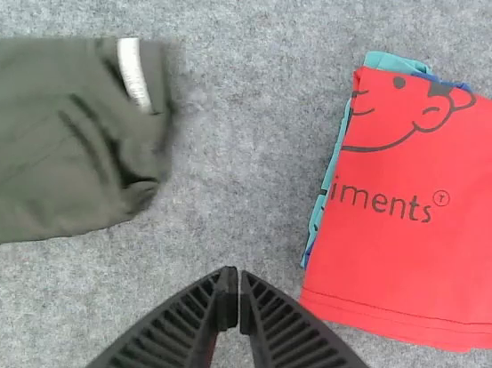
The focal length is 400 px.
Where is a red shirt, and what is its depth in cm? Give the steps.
Position in the image: (416, 222)
Endpoints: (397, 339), (455, 83)
Size in the image = √((455 − 397)² + (339 − 83)²) = 262 px
Actual size ≈ 17.4 cm
Depth = focal length × actual size / size in the image = 400 × 17.4 / 262 = 26.6 cm
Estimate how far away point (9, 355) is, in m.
0.268
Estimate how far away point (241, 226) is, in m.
0.300
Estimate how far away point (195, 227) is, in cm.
29.4
